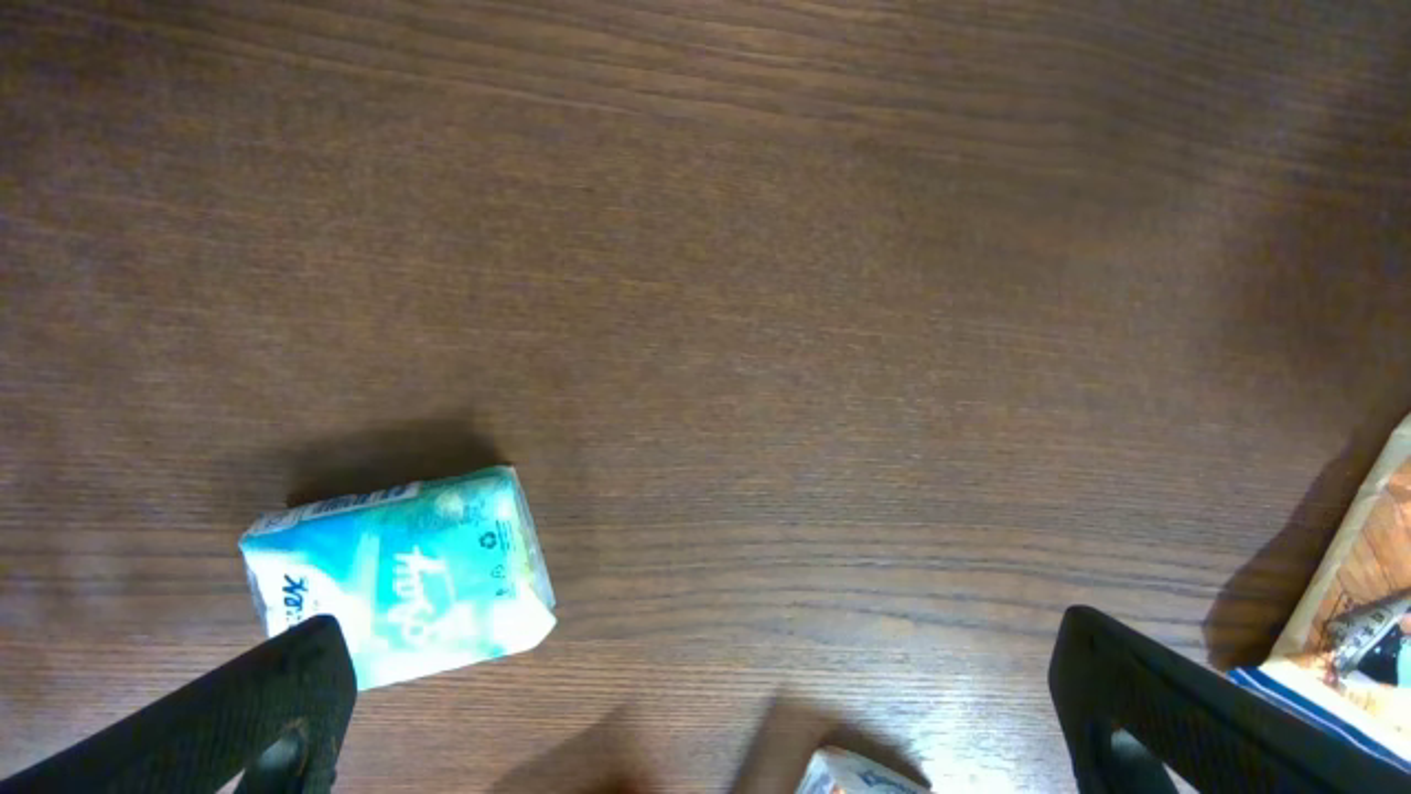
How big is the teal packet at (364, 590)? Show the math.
Physical span ≈ 7.6 cm
Opposite edges: (261, 616), (537, 547)
Span in the image = sqrt((537 - 261)^2 + (616 - 547)^2) = 284 px
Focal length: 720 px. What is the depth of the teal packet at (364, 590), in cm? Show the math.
Depth = focal length * physical span / span in the image = 720 * 7.6 / 284 = 19.3 cm
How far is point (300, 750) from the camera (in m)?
0.08
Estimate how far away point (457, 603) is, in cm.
19.9
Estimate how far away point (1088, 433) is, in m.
0.25
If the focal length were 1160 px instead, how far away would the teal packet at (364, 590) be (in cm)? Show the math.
Depth = focal length * physical span / span in the image = 1160 * 7.6 / 284 = 31.0 cm
